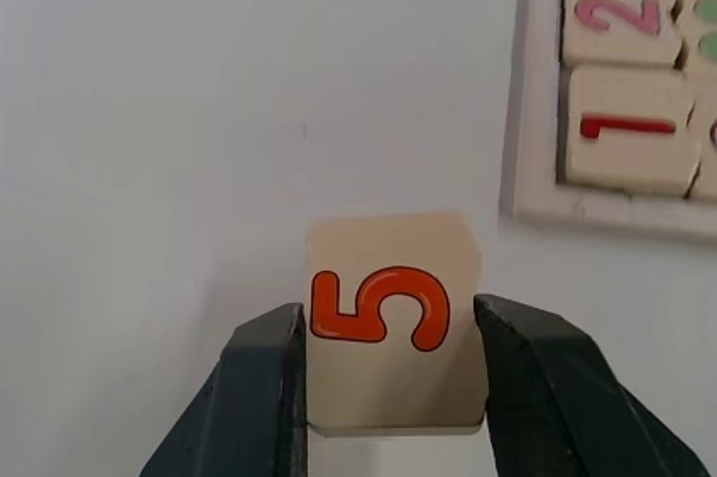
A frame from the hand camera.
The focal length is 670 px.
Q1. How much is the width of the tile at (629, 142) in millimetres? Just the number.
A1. 27

